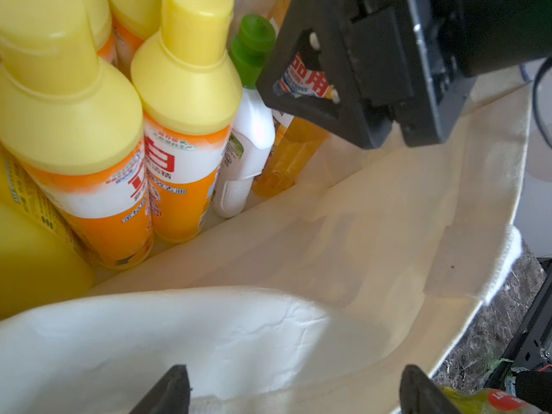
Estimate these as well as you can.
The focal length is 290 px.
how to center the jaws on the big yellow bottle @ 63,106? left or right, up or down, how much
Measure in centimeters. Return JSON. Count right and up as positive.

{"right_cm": -8.2, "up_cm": 7.5}

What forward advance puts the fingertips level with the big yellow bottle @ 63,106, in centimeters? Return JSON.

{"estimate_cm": 4.5}

